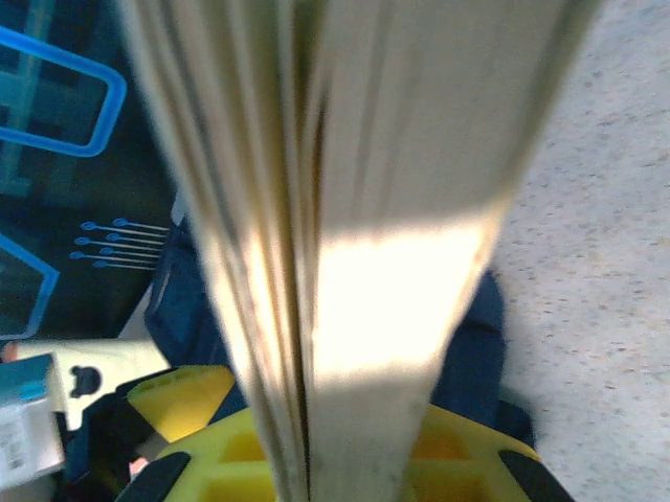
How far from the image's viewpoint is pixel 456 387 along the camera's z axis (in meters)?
0.239

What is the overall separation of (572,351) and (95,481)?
269mm

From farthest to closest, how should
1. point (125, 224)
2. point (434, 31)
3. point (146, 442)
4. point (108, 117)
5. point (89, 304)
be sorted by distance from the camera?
point (89, 304) → point (125, 224) → point (108, 117) → point (146, 442) → point (434, 31)

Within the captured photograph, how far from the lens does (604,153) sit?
24.0 centimetres

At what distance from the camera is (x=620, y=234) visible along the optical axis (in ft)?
0.760

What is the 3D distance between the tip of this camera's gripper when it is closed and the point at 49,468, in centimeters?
15.8

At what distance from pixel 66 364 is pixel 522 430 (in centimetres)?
57.7

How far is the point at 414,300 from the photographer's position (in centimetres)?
5.4

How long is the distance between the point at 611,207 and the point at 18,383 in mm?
309

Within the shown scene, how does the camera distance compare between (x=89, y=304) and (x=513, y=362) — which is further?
(x=89, y=304)

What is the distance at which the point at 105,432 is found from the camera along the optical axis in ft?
0.774

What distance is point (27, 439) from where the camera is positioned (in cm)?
16.7

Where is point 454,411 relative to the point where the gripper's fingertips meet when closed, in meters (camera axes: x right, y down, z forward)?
(0.067, 0.055, 0.141)

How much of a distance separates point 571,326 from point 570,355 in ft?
0.056

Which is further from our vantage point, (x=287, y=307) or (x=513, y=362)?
(x=513, y=362)

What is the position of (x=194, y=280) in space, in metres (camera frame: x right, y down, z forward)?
(-0.163, 0.029, 0.469)

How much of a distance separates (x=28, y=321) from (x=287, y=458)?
2.876 feet

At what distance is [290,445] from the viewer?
61mm

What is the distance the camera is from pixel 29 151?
19.02 inches

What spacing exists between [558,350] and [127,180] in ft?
1.821

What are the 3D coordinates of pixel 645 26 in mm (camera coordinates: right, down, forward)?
(176, -130, 232)

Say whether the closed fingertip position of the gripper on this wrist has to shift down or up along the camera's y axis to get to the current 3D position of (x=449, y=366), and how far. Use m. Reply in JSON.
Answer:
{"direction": "down", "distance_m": 0.032}

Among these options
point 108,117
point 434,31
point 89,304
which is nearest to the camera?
point 434,31

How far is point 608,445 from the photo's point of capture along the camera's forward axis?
8.95 inches

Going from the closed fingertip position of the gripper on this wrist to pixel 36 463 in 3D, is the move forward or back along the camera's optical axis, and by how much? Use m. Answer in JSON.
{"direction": "forward", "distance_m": 0.076}

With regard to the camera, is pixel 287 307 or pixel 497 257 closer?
pixel 287 307

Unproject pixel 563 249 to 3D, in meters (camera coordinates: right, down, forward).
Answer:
(0.141, -0.004, 0.253)
